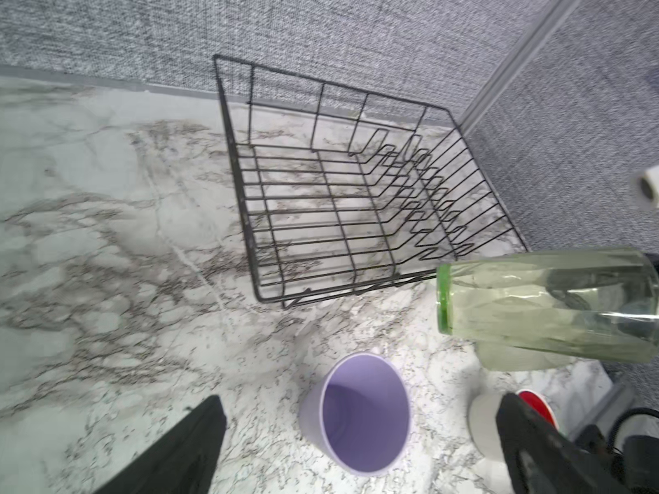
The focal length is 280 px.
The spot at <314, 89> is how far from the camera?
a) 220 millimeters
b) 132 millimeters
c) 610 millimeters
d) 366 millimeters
c
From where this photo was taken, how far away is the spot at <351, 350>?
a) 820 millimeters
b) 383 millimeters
b
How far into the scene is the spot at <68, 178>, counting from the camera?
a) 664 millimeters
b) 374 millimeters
b
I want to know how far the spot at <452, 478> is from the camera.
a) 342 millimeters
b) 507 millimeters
a
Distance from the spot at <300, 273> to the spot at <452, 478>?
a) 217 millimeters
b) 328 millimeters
b
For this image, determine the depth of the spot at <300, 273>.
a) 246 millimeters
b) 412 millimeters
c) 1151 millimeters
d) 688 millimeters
b
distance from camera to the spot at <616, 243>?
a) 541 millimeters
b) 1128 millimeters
a
